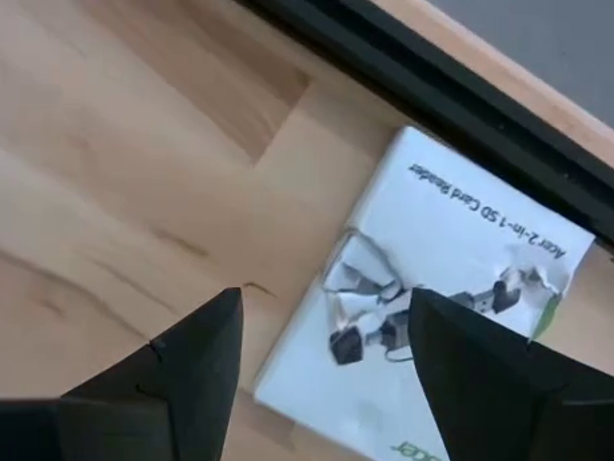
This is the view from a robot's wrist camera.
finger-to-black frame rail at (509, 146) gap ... 106mm
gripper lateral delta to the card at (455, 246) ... 52mm to the right
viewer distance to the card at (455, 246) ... 165mm
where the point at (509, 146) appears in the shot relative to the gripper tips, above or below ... above
